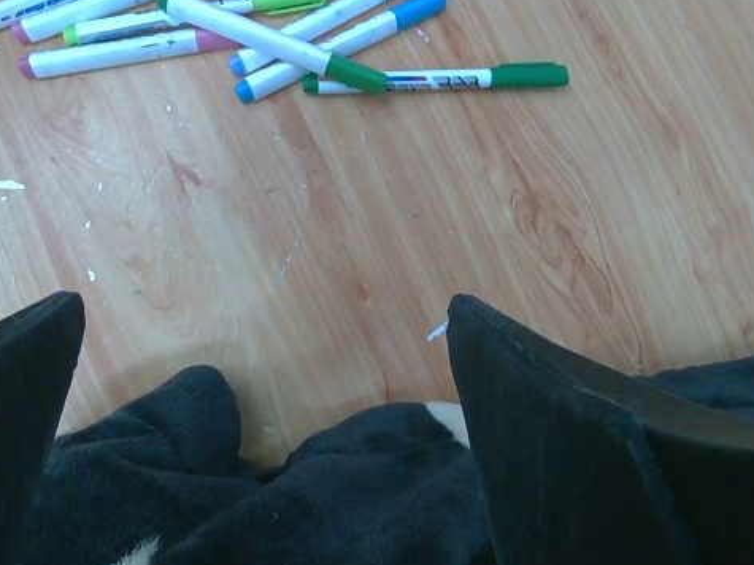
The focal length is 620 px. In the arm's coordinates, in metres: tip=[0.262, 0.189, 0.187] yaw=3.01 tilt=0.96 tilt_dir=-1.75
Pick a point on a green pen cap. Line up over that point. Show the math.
Green pen cap: pixel (535, 73)
Spot straight below the gripper: (253, 299)
Gap right in the picture ≈ 0.148 m
Gap up in the picture ≈ 0.119 m
Picture right, in the arm's axes = (cos(yaw), sin(yaw)) = (cos(3.01), sin(3.01)) = (-0.991, 0.131)
Picture up, in the arm's axes = (-sin(yaw), cos(yaw)) = (-0.131, -0.991)
Move = gap right · picture right + gap up · picture up = 0.148 · (-0.991, 0.131) + 0.119 · (-0.131, -0.991) = (-0.162, -0.099) m
Target = tip + move = (0.262, 0.189) + (-0.162, -0.099) = (0.100, 0.090) m
Distance to move = √((-0.162)² + (-0.099)²) = 0.190 m
Lined up to begin with (within 0.02 m)? 0.190 ≥ 0.02, so no
